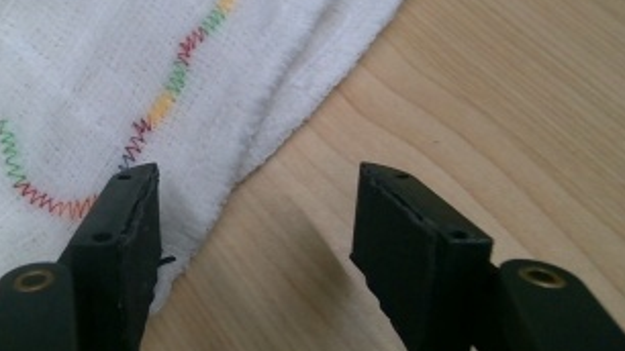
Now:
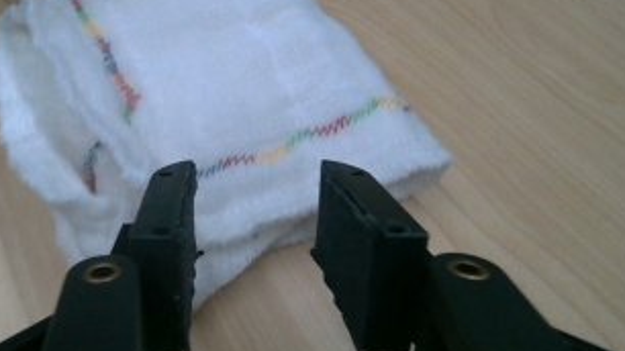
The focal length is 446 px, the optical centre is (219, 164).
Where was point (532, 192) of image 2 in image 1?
[450, 37]
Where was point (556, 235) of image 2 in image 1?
[478, 83]
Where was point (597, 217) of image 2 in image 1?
[525, 58]
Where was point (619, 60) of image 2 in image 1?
out of view
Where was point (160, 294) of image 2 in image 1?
on the gripper
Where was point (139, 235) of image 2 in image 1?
on the gripper
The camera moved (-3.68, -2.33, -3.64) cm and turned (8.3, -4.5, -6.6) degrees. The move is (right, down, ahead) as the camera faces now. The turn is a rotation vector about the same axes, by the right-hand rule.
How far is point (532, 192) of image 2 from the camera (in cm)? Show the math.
Match in image 1: (450, 37)
Lens distortion: small
With the camera's turn undone = (450, 37) rotated by (-8.3, 4.5, 6.6) degrees = (499, 130)
Shift in y = 130 - 192 = -62 px
Pixels from centre = 130 - 164 = -34 px
Depth = (focal length * move down - pixels from centre * move ahead) / shift = (446 * (-2.33) - (-34) * (-3.64)) / (-62) = (-1039.18 - 123.76) / (-62) = -1162.94 / (-62) = 18.8 cm
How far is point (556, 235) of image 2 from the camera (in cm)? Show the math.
Match in image 1: (478, 83)
Lens distortion: small
With the camera's turn undone = (478, 83) rotated by (-8.3, 4.5, 6.6) degrees = (528, 179)
Shift in y = 179 - 235 = -56 px
Pixels from centre = 179 - 164 = 15 px
Depth = (focal length * move down - pixels from centre * move ahead) / shift = (446 * (-2.33) - 15 * (-3.64)) / (-56) = (-1039.18 - (-54.6)) / (-56) = -984.58 / (-56) = 17.6 cm
